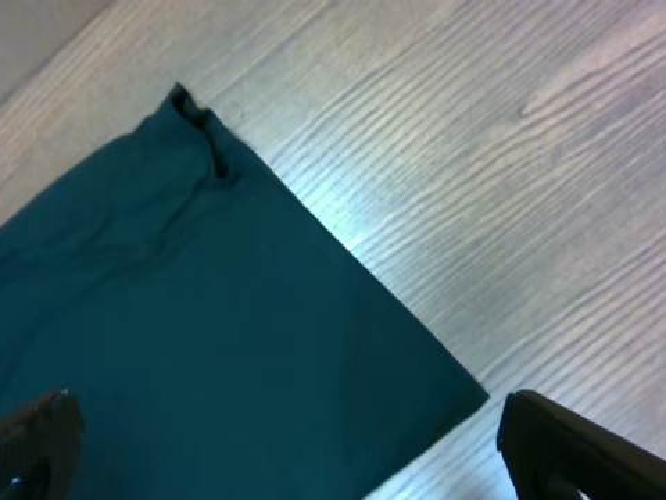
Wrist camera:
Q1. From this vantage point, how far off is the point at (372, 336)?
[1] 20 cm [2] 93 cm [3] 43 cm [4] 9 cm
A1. 3

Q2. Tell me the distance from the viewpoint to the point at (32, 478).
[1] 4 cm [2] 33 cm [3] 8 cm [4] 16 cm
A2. 3

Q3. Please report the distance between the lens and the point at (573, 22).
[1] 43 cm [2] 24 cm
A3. 1

